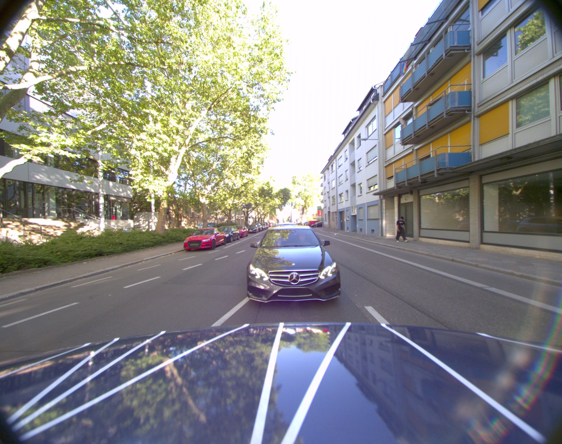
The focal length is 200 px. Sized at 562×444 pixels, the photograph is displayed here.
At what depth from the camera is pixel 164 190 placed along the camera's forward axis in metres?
13.1

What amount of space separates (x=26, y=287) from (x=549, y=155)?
1663 cm

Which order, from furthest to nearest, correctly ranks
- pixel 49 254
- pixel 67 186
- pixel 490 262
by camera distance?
pixel 67 186 → pixel 49 254 → pixel 490 262

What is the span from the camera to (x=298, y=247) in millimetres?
5745

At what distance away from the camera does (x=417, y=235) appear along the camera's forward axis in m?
13.0

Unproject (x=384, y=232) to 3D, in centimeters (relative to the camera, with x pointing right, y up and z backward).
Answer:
(892, -73, -1720)

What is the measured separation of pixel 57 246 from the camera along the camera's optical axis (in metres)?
8.64

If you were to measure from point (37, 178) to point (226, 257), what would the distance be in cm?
2051

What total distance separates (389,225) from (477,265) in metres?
10.3

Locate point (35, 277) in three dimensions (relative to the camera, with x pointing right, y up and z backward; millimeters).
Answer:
(-8339, -1803, -6676)

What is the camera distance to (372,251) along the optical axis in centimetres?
1093

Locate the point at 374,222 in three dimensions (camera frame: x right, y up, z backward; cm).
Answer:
(896, 21, -1905)

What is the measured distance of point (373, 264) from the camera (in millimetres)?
7669

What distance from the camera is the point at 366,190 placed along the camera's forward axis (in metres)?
20.7

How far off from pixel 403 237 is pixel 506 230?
656cm

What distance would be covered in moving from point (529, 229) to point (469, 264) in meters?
10.8

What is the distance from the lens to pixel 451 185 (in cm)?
1028

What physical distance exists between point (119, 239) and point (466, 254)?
58.4 feet

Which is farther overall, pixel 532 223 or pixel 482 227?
pixel 532 223

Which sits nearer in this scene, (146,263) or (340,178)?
(146,263)

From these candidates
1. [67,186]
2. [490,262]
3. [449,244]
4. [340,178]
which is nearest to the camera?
[490,262]

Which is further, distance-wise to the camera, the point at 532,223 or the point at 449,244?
the point at 532,223

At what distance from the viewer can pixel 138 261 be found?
31.0 ft
